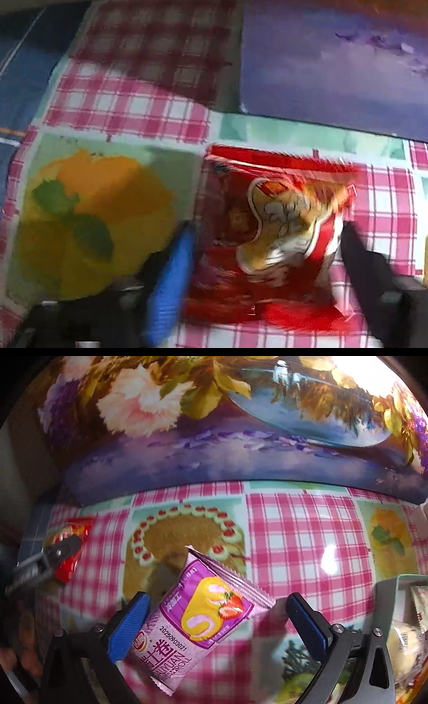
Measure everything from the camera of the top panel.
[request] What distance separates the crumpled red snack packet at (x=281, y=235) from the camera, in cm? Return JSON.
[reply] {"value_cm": 10.2}
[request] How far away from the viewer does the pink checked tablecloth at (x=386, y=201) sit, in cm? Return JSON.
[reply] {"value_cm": 14.1}
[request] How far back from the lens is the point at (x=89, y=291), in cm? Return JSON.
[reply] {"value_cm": 14.3}
